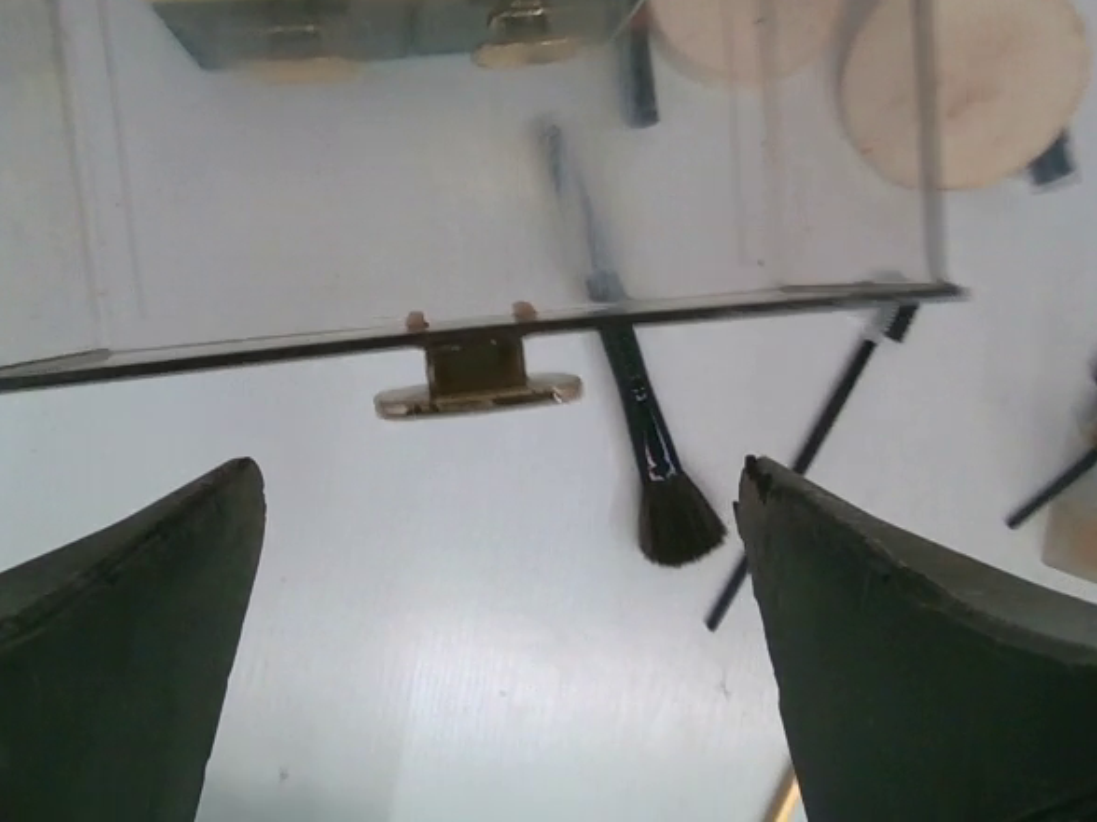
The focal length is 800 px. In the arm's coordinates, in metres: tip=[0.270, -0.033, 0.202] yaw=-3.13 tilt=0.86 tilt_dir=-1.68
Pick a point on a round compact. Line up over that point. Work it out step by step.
Round compact: pixel (1012, 62)
Going straight down, the gripper lands at: (446, 406)
Gap right in the picture ≈ 0.224 m
Gap up in the picture ≈ 0.135 m
Picture right, in the arm's axes = (cos(yaw), sin(yaw)) = (cos(-3.13), sin(-3.13)) = (-1.000, -0.012)
Picture up, in the arm's axes = (-sin(yaw), cos(yaw)) = (0.012, -1.000)
Move = gap right × picture right + gap up × picture up = 0.224 × (-1.000, -0.012) + 0.135 × (0.012, -1.000) = (-0.222, -0.138) m
Goal = tip + move = (0.270, -0.033) + (-0.222, -0.138) = (0.048, -0.171) m
Distance to move = √((-0.222)² + (-0.138)²) = 0.261 m
Lined up to begin with (within 0.02 m)? 0.261 ≥ 0.02, so no
